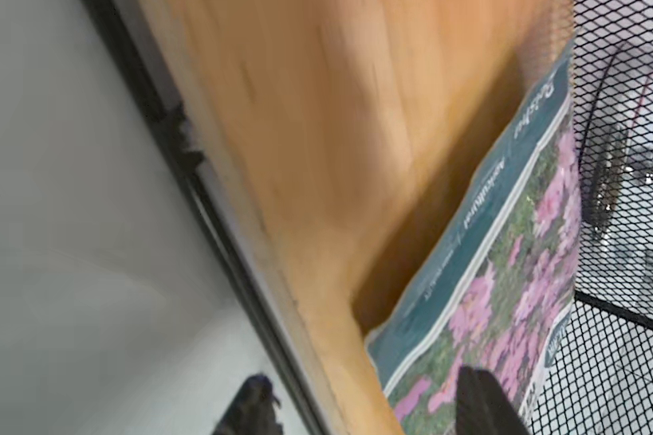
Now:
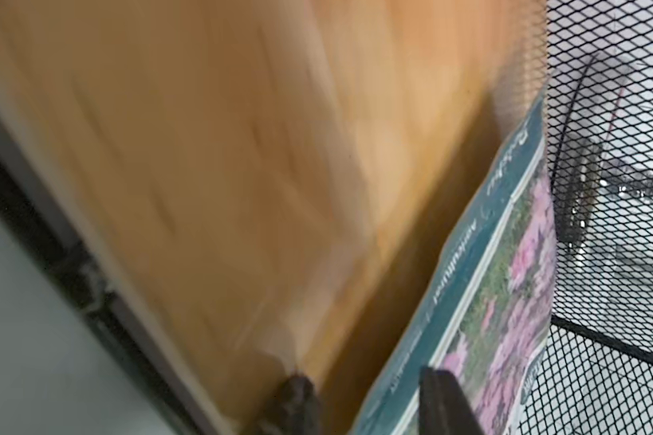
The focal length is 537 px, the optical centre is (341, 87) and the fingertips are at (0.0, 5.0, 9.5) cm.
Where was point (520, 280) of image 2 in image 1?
[545, 227]
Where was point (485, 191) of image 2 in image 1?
[512, 134]
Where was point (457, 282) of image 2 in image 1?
[486, 212]
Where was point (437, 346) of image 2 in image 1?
[467, 267]
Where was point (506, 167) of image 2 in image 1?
[533, 116]
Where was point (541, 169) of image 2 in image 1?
[567, 127]
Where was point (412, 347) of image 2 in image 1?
[444, 262]
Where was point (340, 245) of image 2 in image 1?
[379, 157]
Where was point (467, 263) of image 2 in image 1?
[496, 197]
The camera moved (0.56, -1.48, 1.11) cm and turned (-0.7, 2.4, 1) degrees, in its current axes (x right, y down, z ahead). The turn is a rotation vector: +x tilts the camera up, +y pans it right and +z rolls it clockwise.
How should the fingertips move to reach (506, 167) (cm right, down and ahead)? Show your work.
In image 1: (533, 116)
Lens distortion: small
Corrected for the turn = (533, 116) rotated by (0.7, -2.4, -1) degrees = (508, 106)
Disparity in y = 106 - 167 = -61 px
Pixels from centre = 106 - 87 = 19 px
Depth = (focal length * move down - pixels from centre * move ahead) / disparity = (537 * (-1.48) - 19 * 1.11) / (-61) = (-794.76 - 21.09) / (-61) = -815.85 / (-61) = 13.4 cm
Right of the camera = (x - centre x) * depth / focal length = (506 - 341) * 13.4 / 537 = 4.1 cm
Down from the camera = (y - centre y) * depth / focal length = (167 - 87) * 13.4 / 537 = 2.0 cm
Offset = (right, down, depth) - fingertips = (4.1, 2.0, 13.4) - (0.0, 5.0, 9.5) = (4.1, -3.0, 3.9) cm
If I closed now, would that point be between the fingertips? no
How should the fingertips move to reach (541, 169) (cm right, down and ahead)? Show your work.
In image 1: (567, 127)
Lens distortion: small
Corrected for the turn = (567, 127) rotated by (0.7, -2.4, -1) degrees = (541, 116)
Disparity in y = 116 - 169 = -53 px
Pixels from centre = 116 - 87 = 29 px
Depth = (focal length * move down - pixels from centre * move ahead) / disparity = (537 * (-1.48) - 29 * 1.11) / (-53) = (-794.76 - 32.19) / (-53) = -826.95 / (-53) = 15.6 cm
Right of the camera ≈ 5.8 cm
Down from the camera ≈ 2.2 cm
Offset = (right, down, depth) - fingertips = (5.8, 2.2, 15.6) - (0.0, 5.0, 9.5) = (5.8, -2.8, 6.1) cm
If I closed now, would that point be between the fingertips? no
